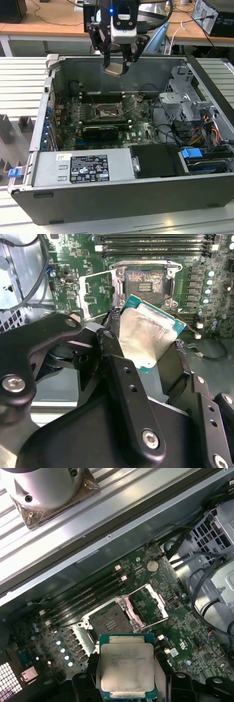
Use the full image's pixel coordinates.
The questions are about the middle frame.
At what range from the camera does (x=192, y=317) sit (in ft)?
1.076

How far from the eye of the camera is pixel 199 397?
96 mm

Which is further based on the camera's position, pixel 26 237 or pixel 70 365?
pixel 26 237

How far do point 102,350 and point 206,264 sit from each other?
0.255m

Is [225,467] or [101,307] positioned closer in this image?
[225,467]

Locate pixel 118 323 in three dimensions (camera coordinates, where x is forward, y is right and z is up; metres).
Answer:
(0.131, 0.001, 0.017)

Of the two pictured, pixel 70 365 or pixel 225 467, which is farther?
pixel 70 365

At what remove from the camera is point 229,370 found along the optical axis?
11.37 inches

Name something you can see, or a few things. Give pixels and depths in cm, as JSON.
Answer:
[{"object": "broad black knuckle plate", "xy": [9, 365], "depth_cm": 6.7}]

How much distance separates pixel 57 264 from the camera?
0.299 m

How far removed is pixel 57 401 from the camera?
248 mm

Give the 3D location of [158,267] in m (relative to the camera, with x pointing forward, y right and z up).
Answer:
(0.288, 0.057, 0.117)

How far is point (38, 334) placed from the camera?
87 millimetres

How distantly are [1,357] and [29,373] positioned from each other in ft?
0.034

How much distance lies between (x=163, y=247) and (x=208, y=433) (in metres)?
0.261

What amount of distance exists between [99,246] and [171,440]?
255 millimetres

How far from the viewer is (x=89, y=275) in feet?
0.994

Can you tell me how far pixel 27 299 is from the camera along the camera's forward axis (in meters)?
0.268
